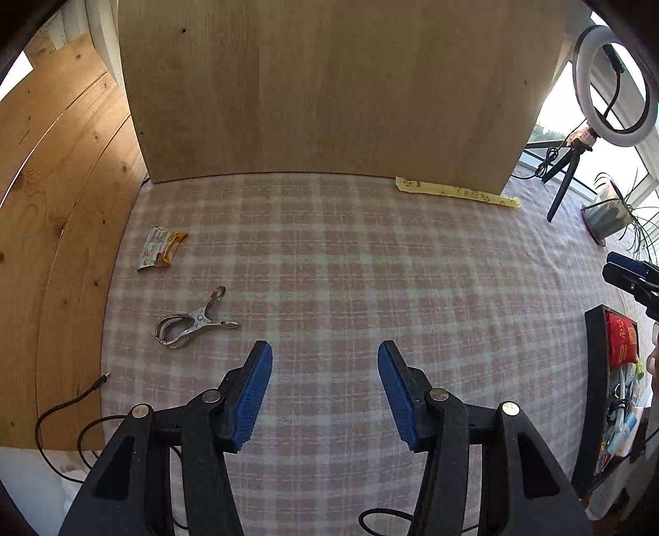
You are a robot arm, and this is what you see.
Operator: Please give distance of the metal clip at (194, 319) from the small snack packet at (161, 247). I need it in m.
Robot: 0.093 m
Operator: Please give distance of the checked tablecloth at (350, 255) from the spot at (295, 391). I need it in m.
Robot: 0.129 m
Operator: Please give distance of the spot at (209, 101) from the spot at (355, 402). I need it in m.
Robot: 0.317 m
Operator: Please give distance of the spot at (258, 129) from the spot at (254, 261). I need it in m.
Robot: 0.148 m
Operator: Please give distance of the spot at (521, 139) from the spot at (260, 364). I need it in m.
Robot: 0.386 m
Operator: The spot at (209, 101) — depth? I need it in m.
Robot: 0.191 m
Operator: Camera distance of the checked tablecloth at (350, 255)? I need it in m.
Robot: 0.234 m
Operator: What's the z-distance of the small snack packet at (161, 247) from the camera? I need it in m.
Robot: 0.221 m
